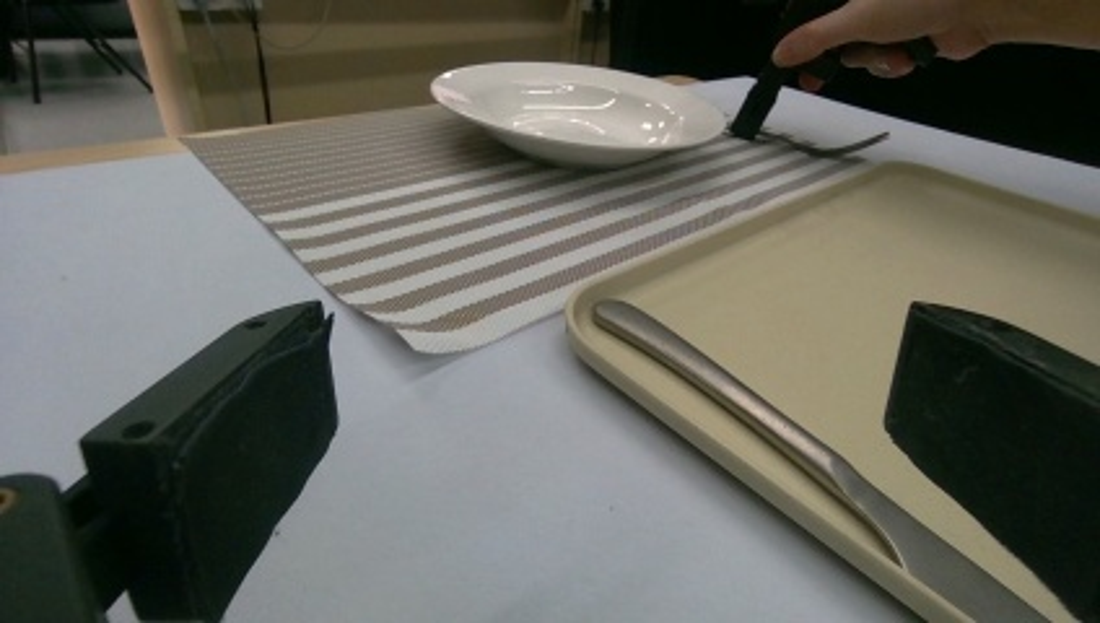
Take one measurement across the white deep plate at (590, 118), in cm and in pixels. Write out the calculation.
Real size ≈ 18.5 cm
Edges: (445, 104), (722, 129)
Apparent size = sqrt((722 - 445)^2 + (129 - 104)^2) = 278 px
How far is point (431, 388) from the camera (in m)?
0.198
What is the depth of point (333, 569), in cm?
14.0
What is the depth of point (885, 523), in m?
0.159
